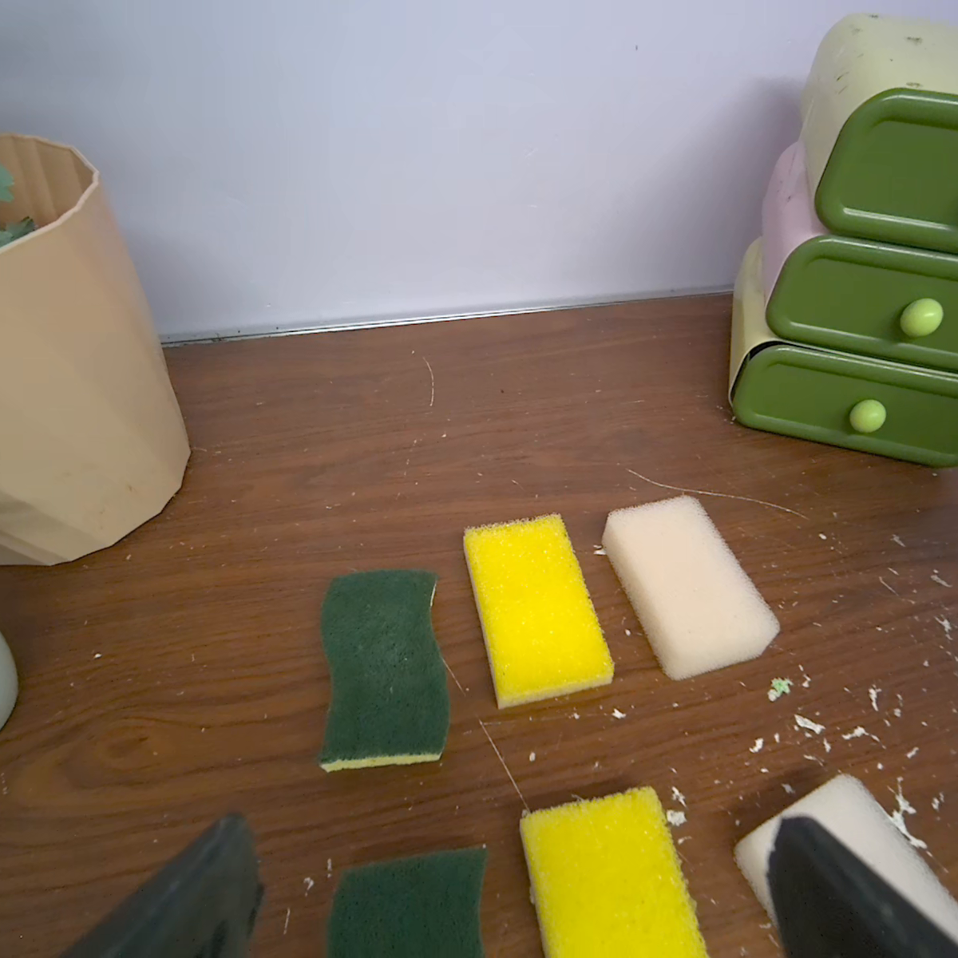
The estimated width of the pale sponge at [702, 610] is 74 millimetres.
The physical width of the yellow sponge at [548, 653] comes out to 69 millimetres.
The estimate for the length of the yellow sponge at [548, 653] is 111 millimetres.
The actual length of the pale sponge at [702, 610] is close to 112 millimetres.
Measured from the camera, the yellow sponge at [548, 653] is 317 millimetres away.
